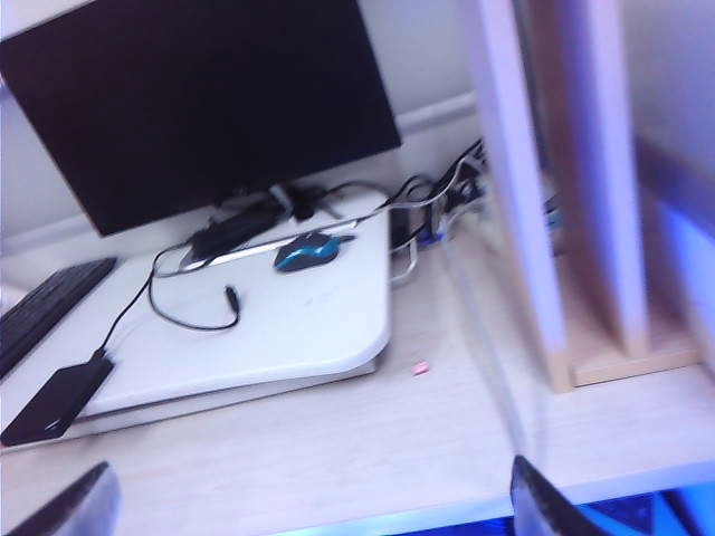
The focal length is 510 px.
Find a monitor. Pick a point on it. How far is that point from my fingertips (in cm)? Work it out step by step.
Where the fingertips would meet: pixel (316, 464), depth ≈ 9.6 cm
Monitor: pixel (202, 101), depth ≈ 76.5 cm
Ahead = object depth − fingertip depth = 76.5 − 9.6 = 66.9 cm
Right of the fingertips ≈ -23.3 cm
Down from the fingertips ≈ -28.5 cm
Total distance = √(ahead² + right² + down²) = √(66.9² + (-23.3)² + (-28.5)²) = 76.4 cm
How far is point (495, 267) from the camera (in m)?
0.67
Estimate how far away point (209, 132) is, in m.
0.79
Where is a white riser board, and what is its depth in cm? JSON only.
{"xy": [325, 324], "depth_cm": 56.3}
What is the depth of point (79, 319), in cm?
79.9
